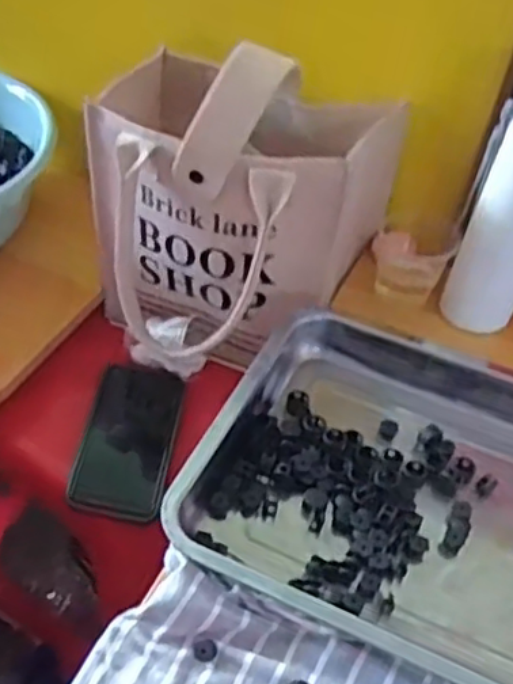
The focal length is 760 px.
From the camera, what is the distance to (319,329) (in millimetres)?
623

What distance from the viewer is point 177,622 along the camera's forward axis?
0.455m

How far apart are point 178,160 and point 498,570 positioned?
37.1cm

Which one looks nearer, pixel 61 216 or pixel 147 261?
pixel 147 261

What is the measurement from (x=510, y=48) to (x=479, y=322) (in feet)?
0.660

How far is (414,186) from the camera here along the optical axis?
0.713m

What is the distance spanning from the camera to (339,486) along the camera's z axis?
0.542m

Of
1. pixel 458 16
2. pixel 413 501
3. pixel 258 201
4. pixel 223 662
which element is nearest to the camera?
pixel 223 662

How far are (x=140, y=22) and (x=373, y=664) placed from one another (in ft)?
2.192

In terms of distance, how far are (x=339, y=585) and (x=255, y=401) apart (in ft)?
0.512

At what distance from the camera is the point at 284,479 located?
0.541m

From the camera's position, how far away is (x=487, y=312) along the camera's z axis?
66.7 cm

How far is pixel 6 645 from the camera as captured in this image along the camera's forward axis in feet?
2.461

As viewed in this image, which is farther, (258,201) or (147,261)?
(147,261)

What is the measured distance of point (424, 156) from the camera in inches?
27.75

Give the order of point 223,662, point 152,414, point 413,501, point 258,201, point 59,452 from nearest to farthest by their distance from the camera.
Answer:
point 223,662
point 413,501
point 258,201
point 59,452
point 152,414

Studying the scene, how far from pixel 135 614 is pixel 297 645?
0.105 metres

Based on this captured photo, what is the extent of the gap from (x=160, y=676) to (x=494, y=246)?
0.408m

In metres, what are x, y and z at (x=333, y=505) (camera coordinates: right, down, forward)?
(0.053, 0.116, 0.534)

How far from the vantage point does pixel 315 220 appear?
61.2 cm

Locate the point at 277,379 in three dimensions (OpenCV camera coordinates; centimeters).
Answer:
(1.5, 3.2, 61.3)

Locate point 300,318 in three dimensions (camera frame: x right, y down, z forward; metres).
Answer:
(0.032, -0.015, 0.612)
